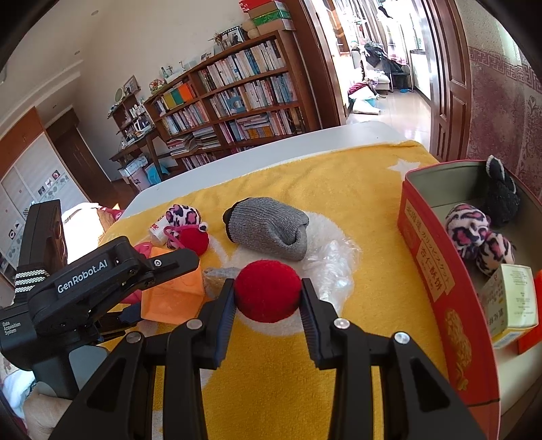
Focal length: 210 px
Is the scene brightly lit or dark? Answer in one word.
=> Bright
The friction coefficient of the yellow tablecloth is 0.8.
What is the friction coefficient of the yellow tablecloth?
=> It is 0.8.
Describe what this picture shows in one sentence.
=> A black gripper holds a fuzzy red ball over a table with a yellow patterned cloth, with a bundled grey cloth and other soft items on it, a red-sided open box on the right and a bookshelf in the background.
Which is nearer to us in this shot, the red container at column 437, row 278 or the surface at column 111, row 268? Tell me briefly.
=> Going with the surface at column 111, row 268.
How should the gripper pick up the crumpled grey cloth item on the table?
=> Pinch a raised fold of the fabric gently and lift it slowly so it doesn't snag or drag other things along.
